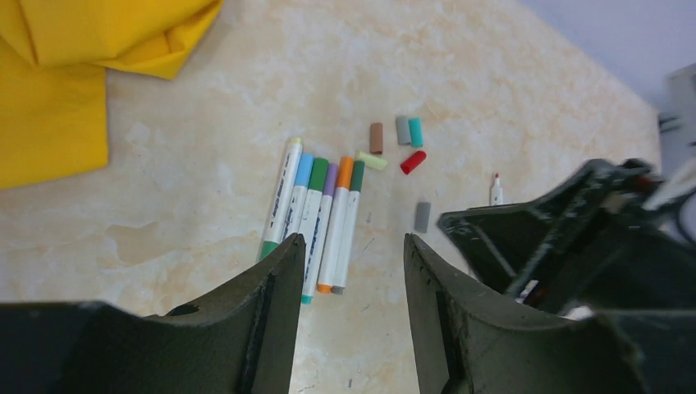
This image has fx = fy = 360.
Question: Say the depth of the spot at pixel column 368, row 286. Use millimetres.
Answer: Approximately 325 millimetres.

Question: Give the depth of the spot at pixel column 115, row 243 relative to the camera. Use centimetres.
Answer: Approximately 23.9 centimetres.

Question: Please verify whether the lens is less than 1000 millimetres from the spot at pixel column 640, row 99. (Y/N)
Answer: Y

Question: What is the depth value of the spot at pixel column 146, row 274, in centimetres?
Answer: About 24.4 centimetres from the camera.

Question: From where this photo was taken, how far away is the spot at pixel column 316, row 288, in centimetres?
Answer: It's 30.0 centimetres away.

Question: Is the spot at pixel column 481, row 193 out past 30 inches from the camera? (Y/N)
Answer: N

